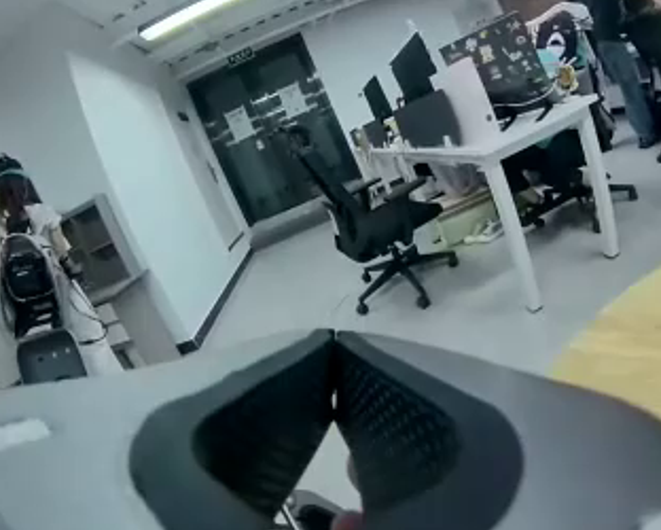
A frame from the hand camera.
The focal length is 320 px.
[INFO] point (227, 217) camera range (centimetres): 400.5
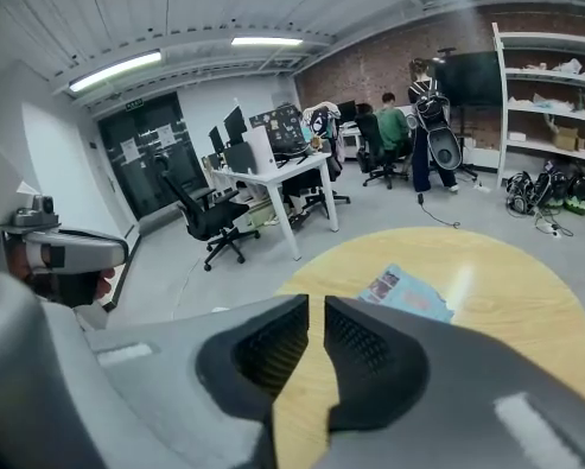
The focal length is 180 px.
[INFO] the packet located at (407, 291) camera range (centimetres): 27.1
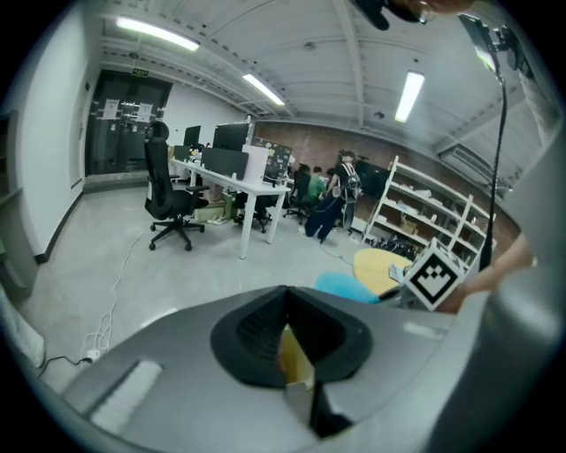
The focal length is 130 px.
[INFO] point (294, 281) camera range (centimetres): 123.6
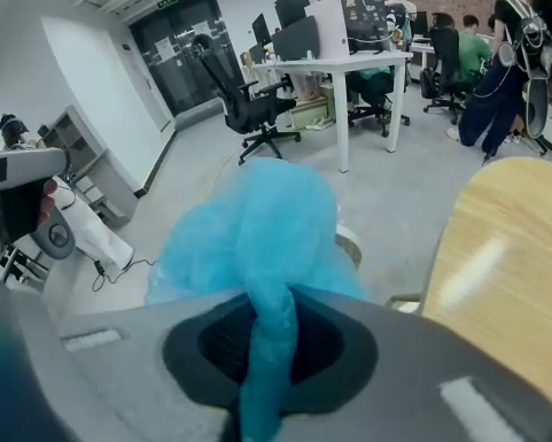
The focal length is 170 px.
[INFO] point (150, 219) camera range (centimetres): 145.4
